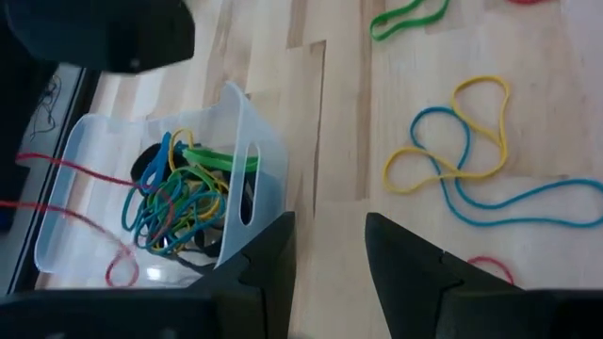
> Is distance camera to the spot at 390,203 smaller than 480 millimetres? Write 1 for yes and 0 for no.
1
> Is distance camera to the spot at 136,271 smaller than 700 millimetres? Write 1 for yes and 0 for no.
1
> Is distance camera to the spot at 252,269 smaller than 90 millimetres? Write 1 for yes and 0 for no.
1
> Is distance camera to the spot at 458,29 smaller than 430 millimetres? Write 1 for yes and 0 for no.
1
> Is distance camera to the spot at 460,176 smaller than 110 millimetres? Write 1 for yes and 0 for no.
0
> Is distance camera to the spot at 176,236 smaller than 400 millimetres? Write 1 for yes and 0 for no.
1
